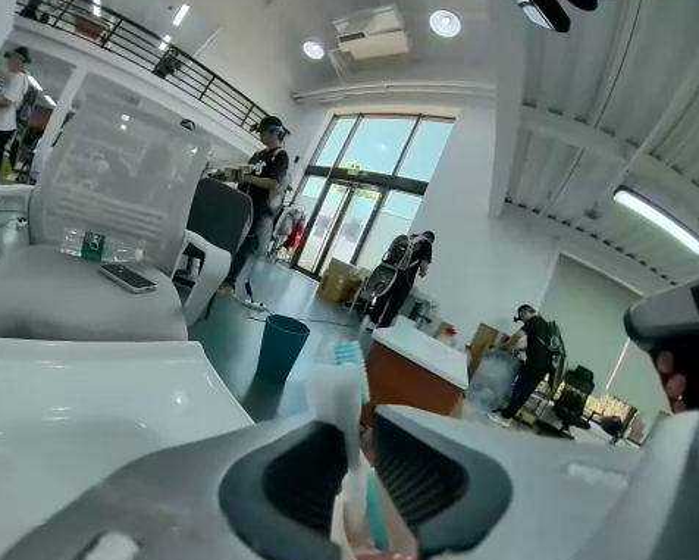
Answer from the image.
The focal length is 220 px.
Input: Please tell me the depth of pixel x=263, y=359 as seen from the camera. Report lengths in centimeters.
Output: 99.8 centimeters.
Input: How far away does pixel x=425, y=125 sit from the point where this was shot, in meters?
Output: 4.030 meters.
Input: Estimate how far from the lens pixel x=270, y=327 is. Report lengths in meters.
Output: 0.970 meters.
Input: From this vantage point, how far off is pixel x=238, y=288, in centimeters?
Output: 206.1 centimeters.
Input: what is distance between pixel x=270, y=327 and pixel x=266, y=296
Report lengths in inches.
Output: 57.9 inches.
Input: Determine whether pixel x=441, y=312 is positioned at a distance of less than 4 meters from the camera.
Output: Yes.
